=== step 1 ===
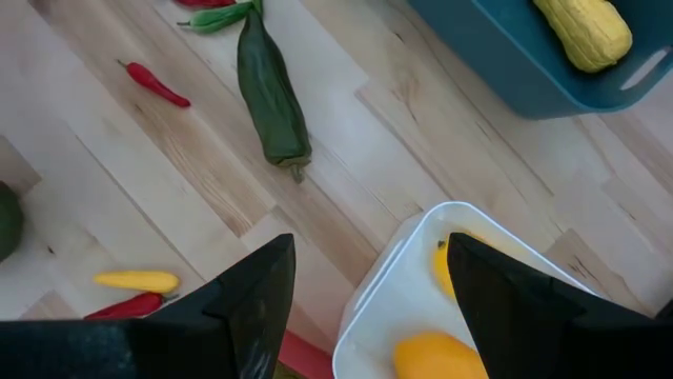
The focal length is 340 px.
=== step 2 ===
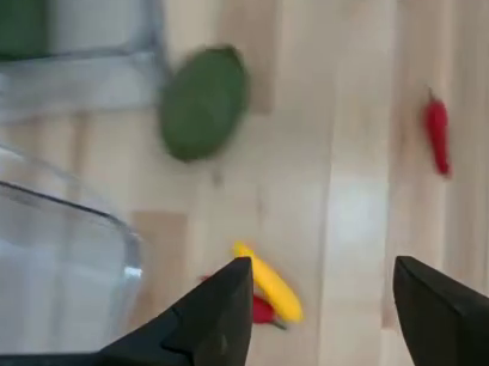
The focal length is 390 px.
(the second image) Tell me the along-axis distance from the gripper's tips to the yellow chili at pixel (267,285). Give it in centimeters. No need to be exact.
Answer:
13
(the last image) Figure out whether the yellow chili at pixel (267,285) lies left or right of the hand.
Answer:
left
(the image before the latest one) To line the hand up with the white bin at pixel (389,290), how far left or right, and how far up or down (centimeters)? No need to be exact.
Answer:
3 to the right, then 12 down
